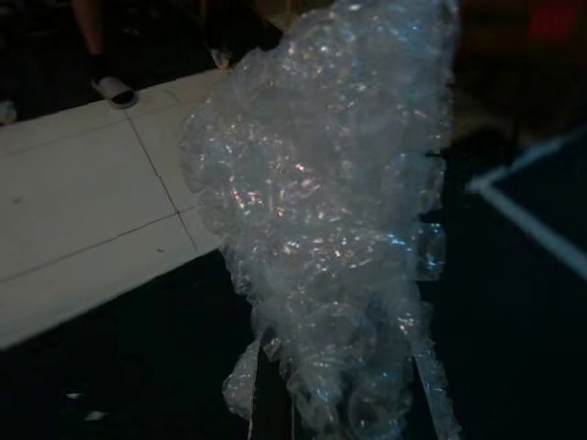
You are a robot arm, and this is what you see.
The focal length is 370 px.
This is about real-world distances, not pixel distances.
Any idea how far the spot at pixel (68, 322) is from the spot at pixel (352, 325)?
92.6 centimetres
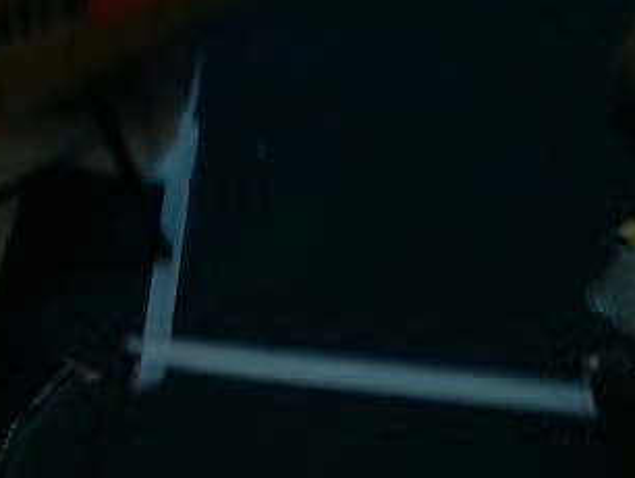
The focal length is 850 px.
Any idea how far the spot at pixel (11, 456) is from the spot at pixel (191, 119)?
115.1 centimetres
